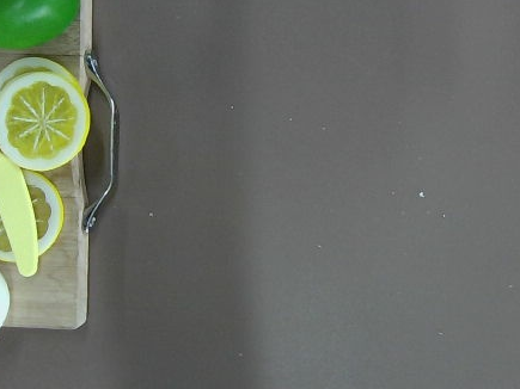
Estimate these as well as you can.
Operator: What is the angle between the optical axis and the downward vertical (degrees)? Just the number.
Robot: 7
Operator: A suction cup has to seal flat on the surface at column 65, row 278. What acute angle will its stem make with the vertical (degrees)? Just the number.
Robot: 2
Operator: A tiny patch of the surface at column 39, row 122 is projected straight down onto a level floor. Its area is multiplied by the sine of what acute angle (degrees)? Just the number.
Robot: 89
